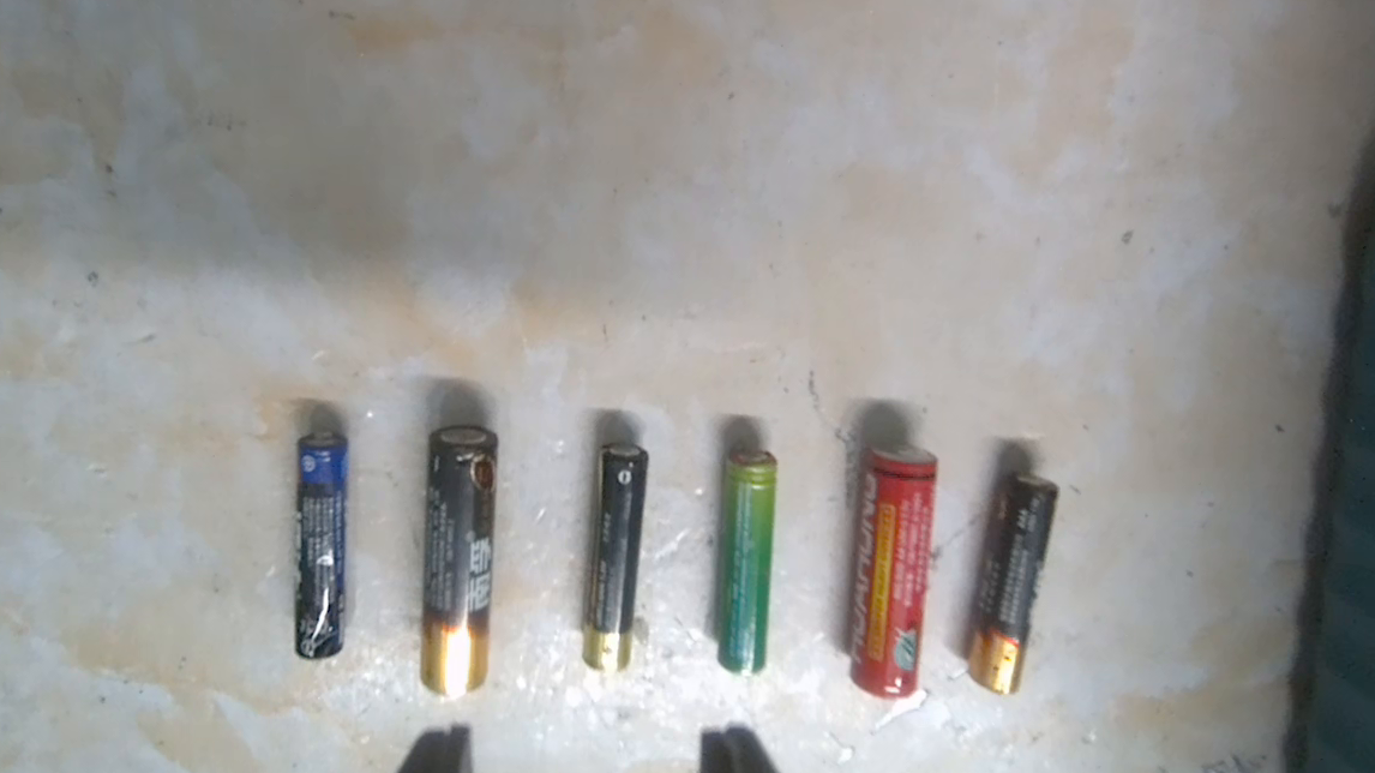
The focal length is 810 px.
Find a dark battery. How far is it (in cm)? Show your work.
Pixel: (462, 450)
Edge pixels: (452, 697), (464, 425)
Apparent span = sqrt((464 - 452)^2 + (697 - 425)^2) = 272 px
Physical span ≈ 5.1 cm
Depth = focal length * physical span / apparent span = 810 * 5.1 / 272 = 15.2 cm
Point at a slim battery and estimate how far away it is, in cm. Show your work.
Pixel: (623, 461)
Edge pixels: (605, 670), (623, 443)
Apparent span = sqrt((623 - 605)^2 + (670 - 443)^2) = 228 px
Physical span ≈ 4.4 cm
Depth = focal length * physical span / apparent span = 810 * 4.4 / 228 = 15.6 cm
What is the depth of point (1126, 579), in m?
0.18
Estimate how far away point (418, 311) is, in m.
0.16
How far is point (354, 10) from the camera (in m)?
0.15
